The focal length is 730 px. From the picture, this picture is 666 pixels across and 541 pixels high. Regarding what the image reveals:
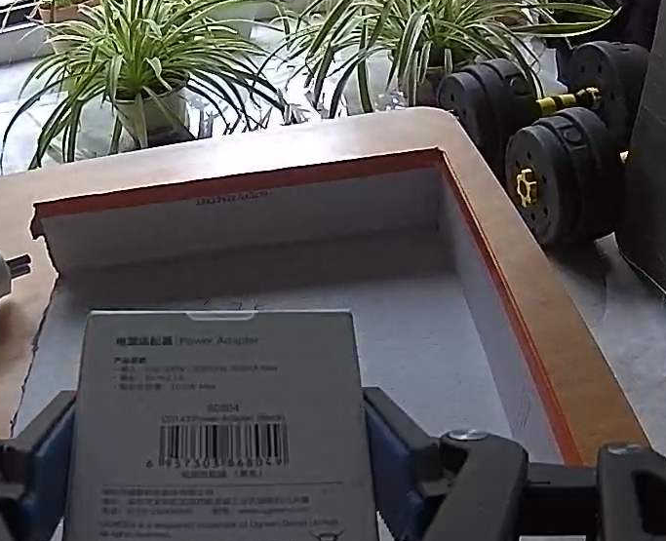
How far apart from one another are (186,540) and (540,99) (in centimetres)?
111.0

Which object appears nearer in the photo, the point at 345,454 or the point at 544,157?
the point at 345,454

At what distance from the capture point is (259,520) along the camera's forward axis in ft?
0.36

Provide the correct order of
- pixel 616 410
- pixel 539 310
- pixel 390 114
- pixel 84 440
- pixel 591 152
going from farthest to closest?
pixel 591 152 → pixel 390 114 → pixel 539 310 → pixel 616 410 → pixel 84 440

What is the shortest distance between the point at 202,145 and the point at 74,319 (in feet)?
0.63

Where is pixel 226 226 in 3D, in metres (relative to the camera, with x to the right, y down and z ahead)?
(-0.058, -0.024, 0.394)

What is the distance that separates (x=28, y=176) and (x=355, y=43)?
0.76 m

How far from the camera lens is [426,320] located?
35.3 cm

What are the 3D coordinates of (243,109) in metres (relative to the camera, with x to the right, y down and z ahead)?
(-0.154, -0.282, 1.249)

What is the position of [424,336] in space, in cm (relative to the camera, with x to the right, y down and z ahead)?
(4.4, 3.1, 34.4)

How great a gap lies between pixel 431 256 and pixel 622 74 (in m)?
0.85

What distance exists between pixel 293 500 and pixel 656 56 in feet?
2.91

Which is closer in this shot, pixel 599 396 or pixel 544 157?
pixel 599 396

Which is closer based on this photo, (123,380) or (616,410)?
(123,380)

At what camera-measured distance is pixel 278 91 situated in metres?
1.24

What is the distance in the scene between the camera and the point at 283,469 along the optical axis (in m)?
0.12

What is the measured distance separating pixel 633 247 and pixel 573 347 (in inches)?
26.88

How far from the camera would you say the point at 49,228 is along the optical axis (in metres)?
0.39

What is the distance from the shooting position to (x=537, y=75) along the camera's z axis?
134.2 cm

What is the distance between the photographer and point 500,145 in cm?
105.0

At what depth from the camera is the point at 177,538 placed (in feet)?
0.35

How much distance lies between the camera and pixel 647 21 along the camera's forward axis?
1.16m

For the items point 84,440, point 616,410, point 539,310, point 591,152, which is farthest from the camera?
point 591,152
